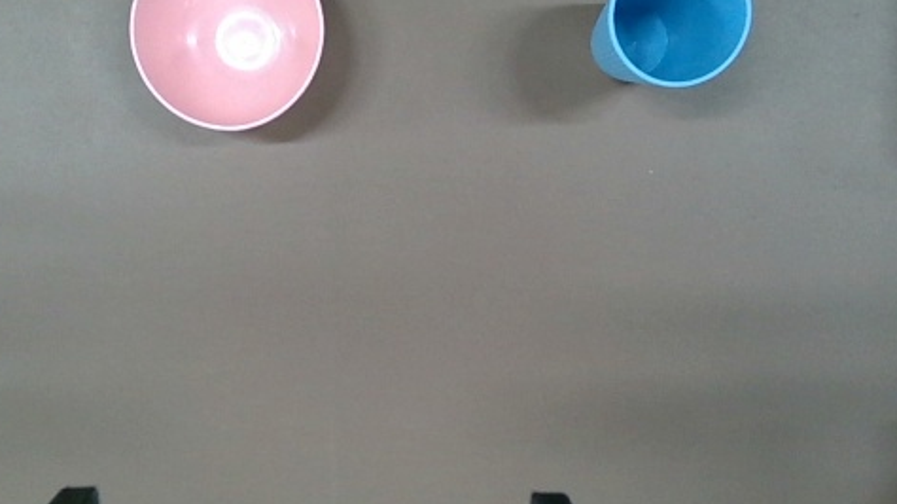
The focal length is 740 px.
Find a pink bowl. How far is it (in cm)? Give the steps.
Location: (228, 12)
Endpoints: (131, 29), (322, 29)
Span in the image = 322 - 131 = 191 px
Actual span ≈ 13.3 cm
Depth = focal length · actual span / span in the image = 740 · 13.3 / 191 = 51.5 cm
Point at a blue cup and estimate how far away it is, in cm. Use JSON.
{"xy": [674, 21], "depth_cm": 51.1}
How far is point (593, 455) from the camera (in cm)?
57.0
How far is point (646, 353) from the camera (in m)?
0.557
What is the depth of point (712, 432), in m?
0.561
